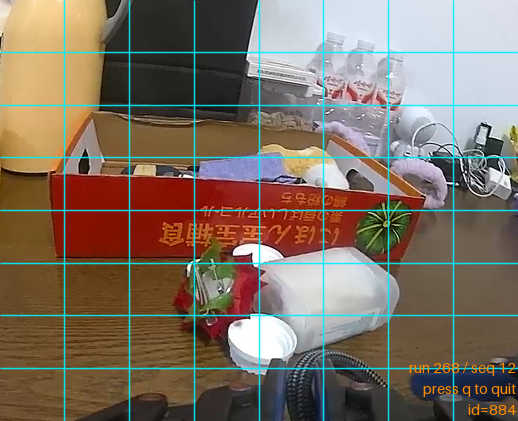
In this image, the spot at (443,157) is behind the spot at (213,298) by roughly 21.8 inches.
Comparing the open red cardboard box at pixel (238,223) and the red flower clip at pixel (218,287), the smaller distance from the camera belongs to the red flower clip.
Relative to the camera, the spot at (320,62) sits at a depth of 28.3 inches.
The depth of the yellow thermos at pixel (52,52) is 16.1 inches.
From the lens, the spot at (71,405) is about 7.1 inches away.
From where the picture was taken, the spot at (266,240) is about 13.5 inches away.
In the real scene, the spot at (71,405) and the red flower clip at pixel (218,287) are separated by 4.4 inches, point to point.
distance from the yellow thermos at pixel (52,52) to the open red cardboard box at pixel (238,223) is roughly 12.0 inches
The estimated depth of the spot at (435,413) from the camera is 3.2 inches.
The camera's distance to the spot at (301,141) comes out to 21.8 inches.
